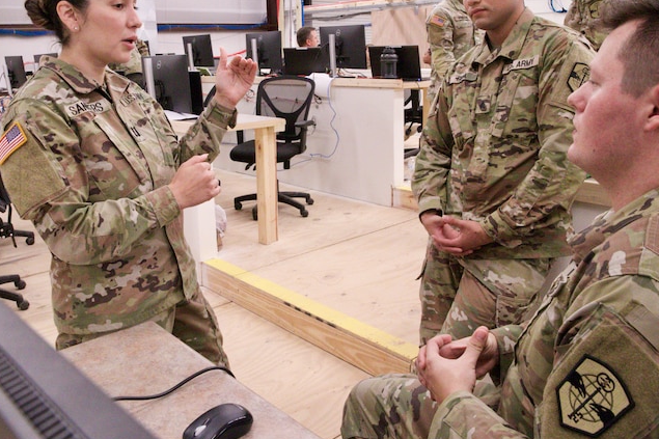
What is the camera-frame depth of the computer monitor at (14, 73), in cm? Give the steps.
Edge pixels: (9, 56), (17, 89)
Actual size parallel to the image plane: about 41.2 cm
Size in the image = sqrt((17 - 9)^2 + (89 - 56)^2) = 34 px
Focal length: about 580 px
Distance = focal length * actual size / size in the image = 580 * 41.2 / 34 = 702.8 cm
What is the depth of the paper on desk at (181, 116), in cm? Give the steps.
Edge pixels: (164, 112), (197, 117)
Actual size parallel to the image plane: about 22.5 cm
Size in the image = sqrt((197 - 164)^2 + (117 - 112)^2) = 33 px
Distance = focal length * actual size / size in the image = 580 * 22.5 / 33 = 395.5 cm
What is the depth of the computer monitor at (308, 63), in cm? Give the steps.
Edge pixels: (283, 62), (328, 62)
Actual size parallel to the image plane: about 38.9 cm
Size in the image = 328 - 283 = 45 px
Distance = focal length * actual size / size in the image = 580 * 38.9 / 45 = 501.4 cm
